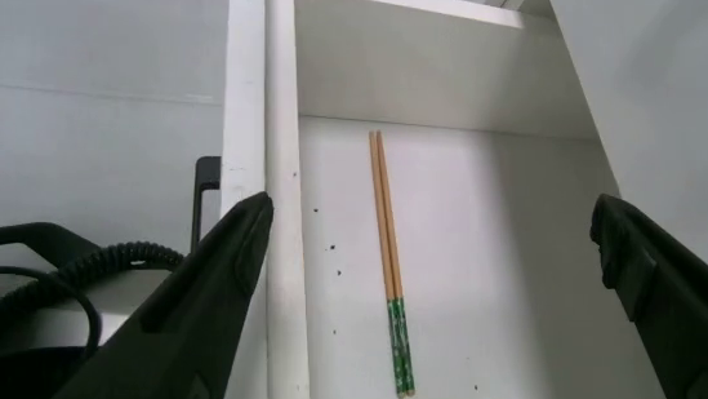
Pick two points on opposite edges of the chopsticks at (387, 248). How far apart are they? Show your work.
Actual span ≈ 23.2 cm
Endpoints: (373, 132), (406, 396)
Span in pixels = √((406 − 373)² + (396 − 132)²) = 266 px
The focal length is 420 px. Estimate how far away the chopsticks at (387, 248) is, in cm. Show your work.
Depth = focal length × actual span / span in pixels = 420 × 23.2 / 266 = 36.6 cm
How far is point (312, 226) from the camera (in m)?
0.350
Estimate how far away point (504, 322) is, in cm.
36.1
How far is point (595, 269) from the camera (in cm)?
40.9
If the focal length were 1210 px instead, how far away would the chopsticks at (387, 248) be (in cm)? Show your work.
Depth = focal length × actual span / span in pixels = 1210 × 23.2 / 266 = 105.5 cm
